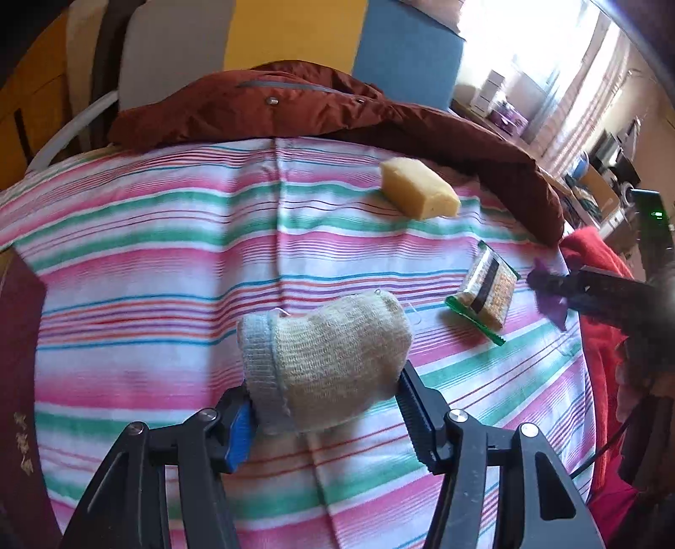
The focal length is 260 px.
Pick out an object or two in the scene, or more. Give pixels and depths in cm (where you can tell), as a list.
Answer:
- striped cloth (168,253): 15.5 cm
- dark red book (16,380)
- maroon jacket (295,110): 23.2 cm
- yellow sponge block (417,188): 20.7 cm
- rolled beige knitted sock (329,350): 9.6 cm
- green-edged cracker packet (484,295): 18.4 cm

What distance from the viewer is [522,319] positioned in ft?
0.698

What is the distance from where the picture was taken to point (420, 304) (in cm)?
18.3

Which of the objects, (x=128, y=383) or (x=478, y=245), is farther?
(x=478, y=245)

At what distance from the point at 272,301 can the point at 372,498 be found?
0.126m

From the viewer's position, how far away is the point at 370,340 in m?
0.101

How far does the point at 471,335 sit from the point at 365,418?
0.113m

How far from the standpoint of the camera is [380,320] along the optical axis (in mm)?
105

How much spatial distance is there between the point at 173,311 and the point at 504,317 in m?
0.243

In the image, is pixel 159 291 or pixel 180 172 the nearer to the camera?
pixel 159 291

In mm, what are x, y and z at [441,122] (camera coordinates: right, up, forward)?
(147, 230, 267)

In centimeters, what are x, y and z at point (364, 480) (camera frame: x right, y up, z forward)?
(1.7, -9.8, 11.0)

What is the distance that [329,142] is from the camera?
11.06 inches

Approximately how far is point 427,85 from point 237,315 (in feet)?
3.005

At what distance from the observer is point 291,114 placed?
0.233 metres

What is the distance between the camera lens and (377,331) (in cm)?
10.3

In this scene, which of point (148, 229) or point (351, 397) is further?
point (148, 229)

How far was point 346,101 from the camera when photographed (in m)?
0.256
